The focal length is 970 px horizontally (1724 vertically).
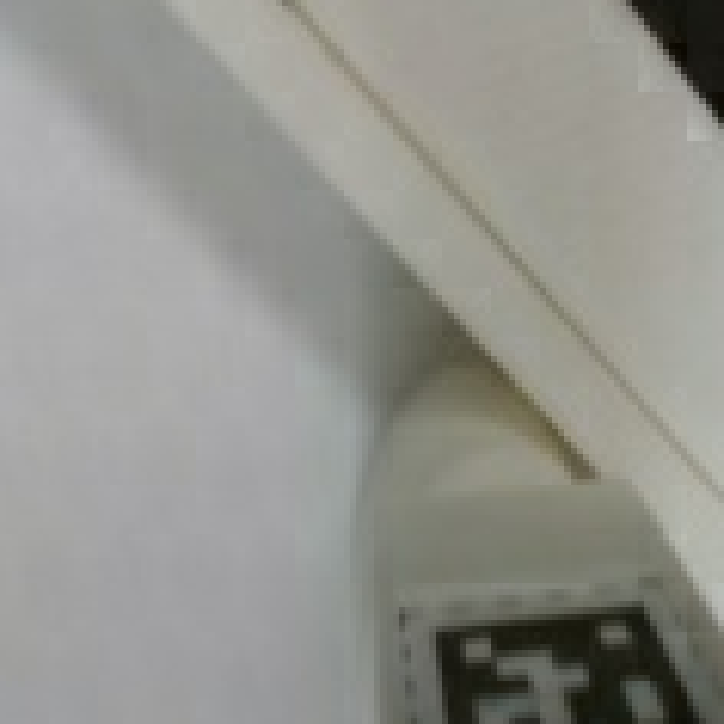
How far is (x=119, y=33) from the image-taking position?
0.433 ft

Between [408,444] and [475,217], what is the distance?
2.6 cm

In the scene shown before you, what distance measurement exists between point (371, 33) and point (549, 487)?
3.6cm

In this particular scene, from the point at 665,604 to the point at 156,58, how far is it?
0.256ft

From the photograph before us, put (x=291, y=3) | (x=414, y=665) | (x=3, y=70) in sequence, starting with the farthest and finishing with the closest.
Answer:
(x=3, y=70)
(x=291, y=3)
(x=414, y=665)

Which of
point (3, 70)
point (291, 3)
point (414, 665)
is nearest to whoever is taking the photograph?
point (414, 665)

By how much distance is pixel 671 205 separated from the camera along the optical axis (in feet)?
0.370

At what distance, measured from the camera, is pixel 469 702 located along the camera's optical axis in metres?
0.080

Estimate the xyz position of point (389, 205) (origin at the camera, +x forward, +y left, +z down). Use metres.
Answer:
(0.111, -0.003, -0.010)

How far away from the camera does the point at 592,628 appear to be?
8.8 centimetres

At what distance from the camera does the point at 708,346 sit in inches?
4.55

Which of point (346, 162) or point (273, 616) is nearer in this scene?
point (346, 162)

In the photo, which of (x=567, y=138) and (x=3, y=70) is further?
(x=3, y=70)

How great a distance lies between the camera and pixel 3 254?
0.442ft

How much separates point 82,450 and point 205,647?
2.3cm

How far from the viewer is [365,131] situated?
110 millimetres

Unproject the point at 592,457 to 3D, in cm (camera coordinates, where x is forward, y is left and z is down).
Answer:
(11.7, -2.8, 0.6)

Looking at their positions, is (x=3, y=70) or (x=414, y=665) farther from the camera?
(x=3, y=70)

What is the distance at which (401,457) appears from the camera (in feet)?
0.428

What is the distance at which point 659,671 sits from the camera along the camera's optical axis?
0.081 m

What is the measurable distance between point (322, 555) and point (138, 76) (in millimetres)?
44

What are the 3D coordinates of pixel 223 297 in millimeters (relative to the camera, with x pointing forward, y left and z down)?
(137, 19, -5)

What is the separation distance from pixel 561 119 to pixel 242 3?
3.6cm
